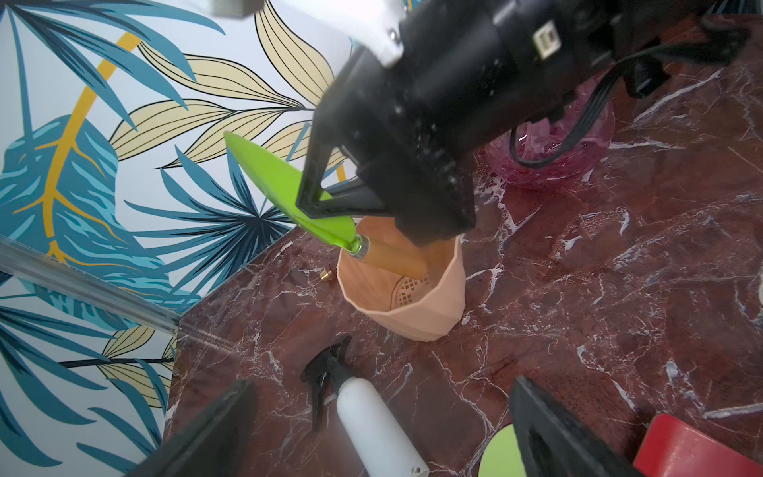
Question: How far are the fingers' ends from the peach faceted pot located at (413, 313)? (Unit: inches) Leave out the unit.
Answer: 5.9

Question: Relative to my gripper, is the white spray bottle located at (371, 417) on the left or the right?
Answer: left

Question: If I'm looking through this camera, how far away is the white spray bottle located at (371, 417)? (Unit: inches) Leave out the unit.
Answer: 10.9

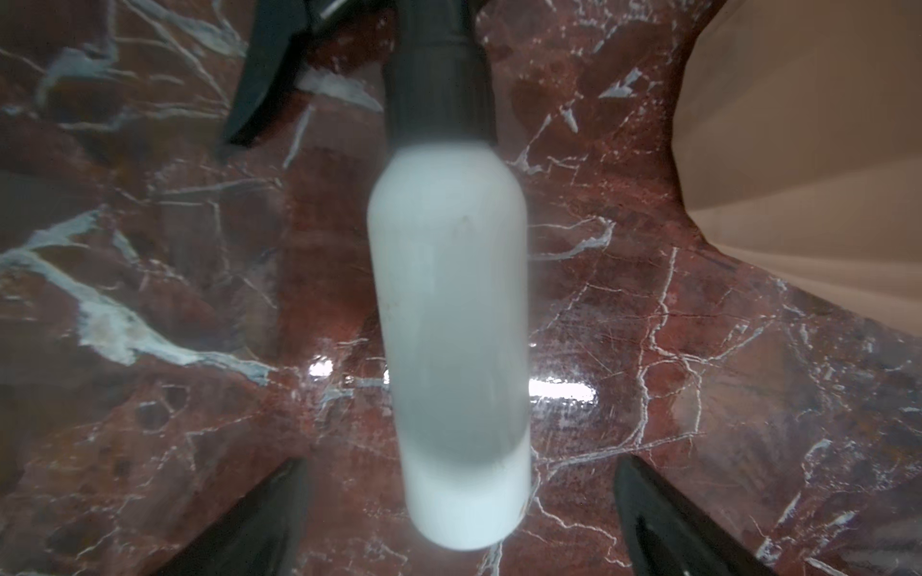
Question: How far are the fingers' ends from the white plastic spray bottle located at (450, 325)? (Unit: inches) Leave out the unit.
Answer: 1.7

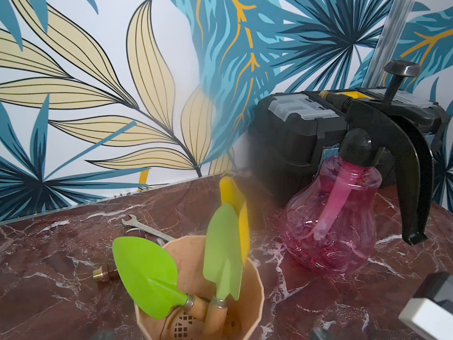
Question: How far are the fingers' ends from the brass fitting located at (105, 274)? (Unit: inches) Leave out the unit.
Answer: 13.1

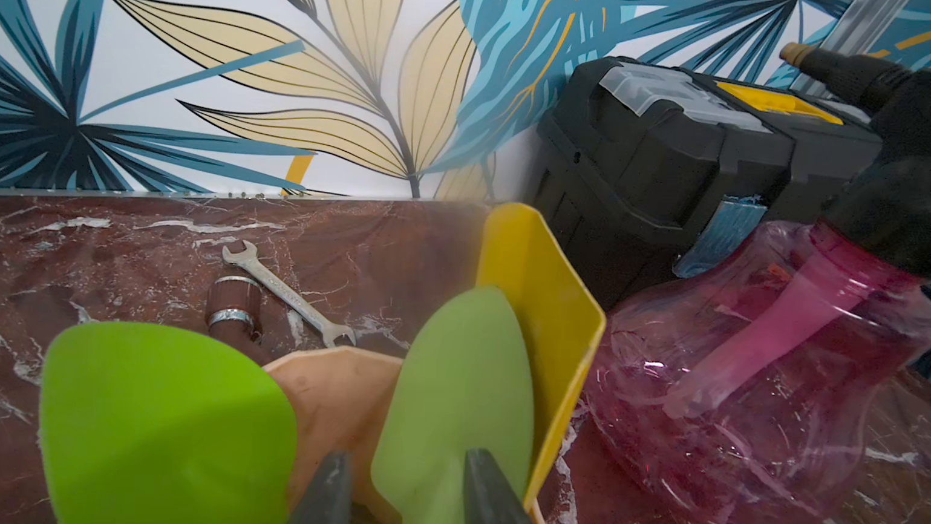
Question: How far are the fingers' ends from the peach pot located at (327, 396)? (Unit: inches) Leave out the unit.
Answer: 3.8

